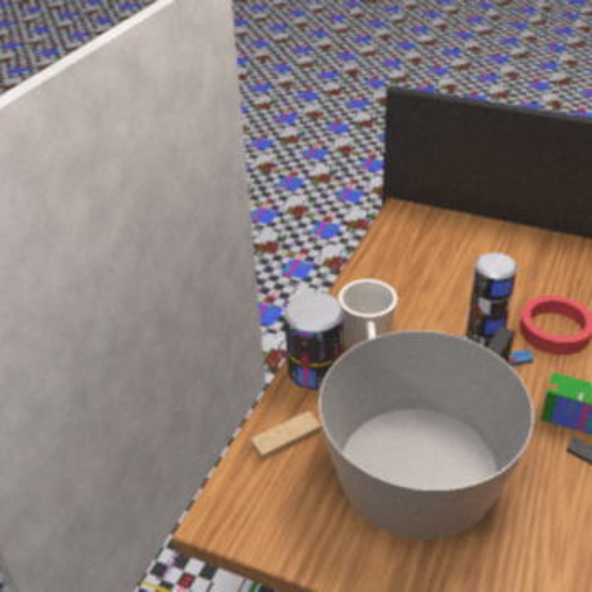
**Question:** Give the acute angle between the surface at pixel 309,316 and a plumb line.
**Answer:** approx. 90 degrees

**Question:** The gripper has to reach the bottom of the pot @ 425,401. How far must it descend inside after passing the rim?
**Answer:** approx. 113 mm

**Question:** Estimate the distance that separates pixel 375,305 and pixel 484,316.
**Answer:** approx. 154 mm

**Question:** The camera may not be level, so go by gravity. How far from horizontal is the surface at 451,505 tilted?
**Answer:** approx. 80 degrees

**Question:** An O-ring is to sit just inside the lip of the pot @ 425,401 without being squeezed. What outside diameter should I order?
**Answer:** approx. 224 mm

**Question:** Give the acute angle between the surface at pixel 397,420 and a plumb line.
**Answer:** approx. 89 degrees

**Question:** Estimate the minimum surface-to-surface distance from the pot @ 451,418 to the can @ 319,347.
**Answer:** approx. 54 mm

